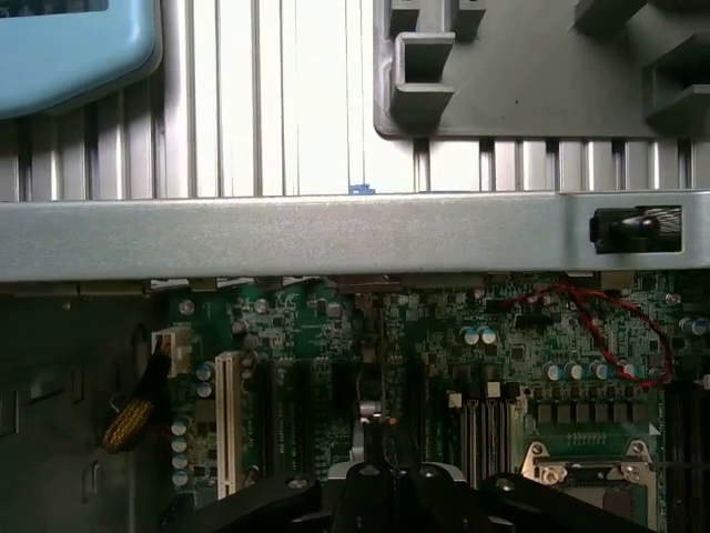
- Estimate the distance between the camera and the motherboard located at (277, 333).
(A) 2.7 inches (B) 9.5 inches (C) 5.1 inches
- (B) 9.5 inches
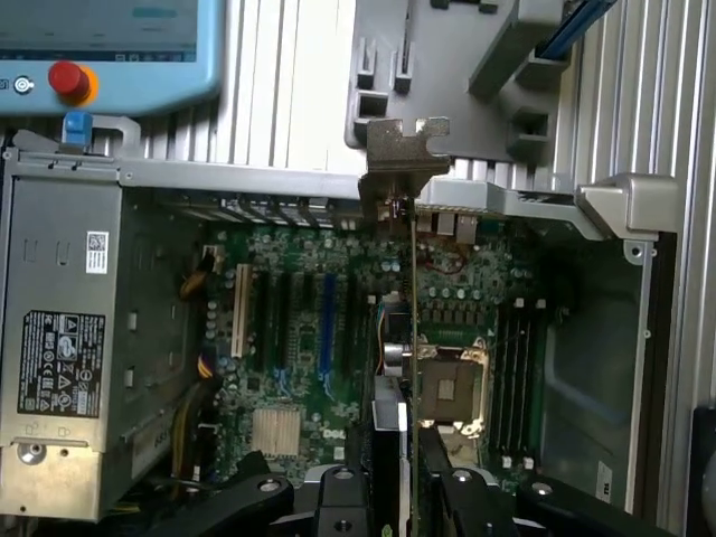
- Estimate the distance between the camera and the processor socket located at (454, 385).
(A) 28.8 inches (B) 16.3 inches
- (B) 16.3 inches
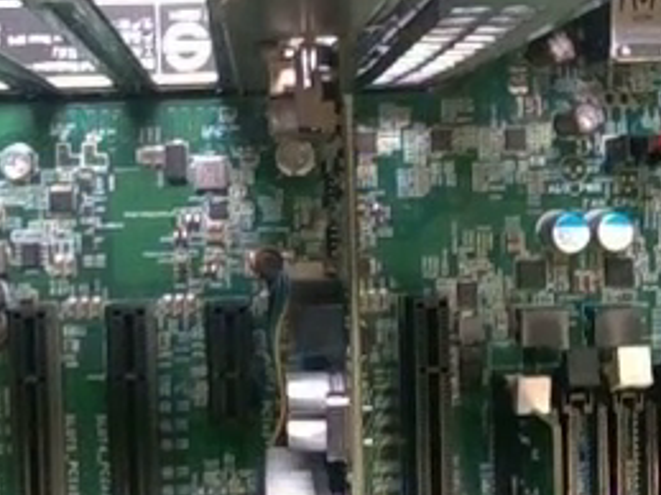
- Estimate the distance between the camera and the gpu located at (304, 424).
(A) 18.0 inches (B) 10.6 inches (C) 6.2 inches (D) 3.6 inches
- (C) 6.2 inches
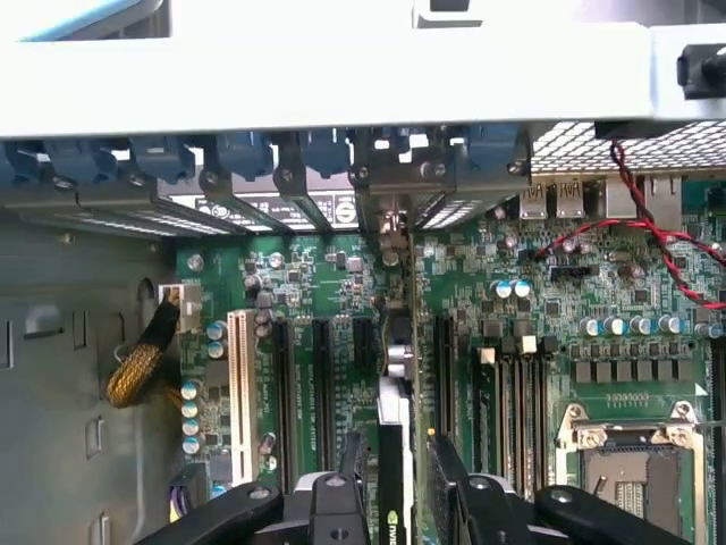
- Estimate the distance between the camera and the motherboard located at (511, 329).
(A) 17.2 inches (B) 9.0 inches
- (B) 9.0 inches
